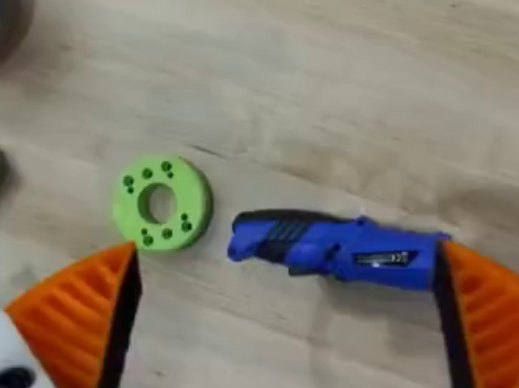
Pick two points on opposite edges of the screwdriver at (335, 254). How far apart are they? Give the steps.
Real size ≈ 4.9 cm
Opposite edges: (333, 276), (341, 217)
Apparent size = √((341 - 333)² + (276 - 217)²) = 60 px
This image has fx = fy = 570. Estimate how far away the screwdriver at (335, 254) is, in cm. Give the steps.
Depth = focal length × real size / apparent size = 570 × 4.9 / 60 = 46.5 cm
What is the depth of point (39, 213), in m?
0.56
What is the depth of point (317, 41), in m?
0.51
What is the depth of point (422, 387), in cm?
48.6
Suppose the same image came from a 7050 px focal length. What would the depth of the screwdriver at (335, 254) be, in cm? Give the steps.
Depth = focal length × real size / apparent size = 7050 × 4.9 / 60 = 575.8 cm
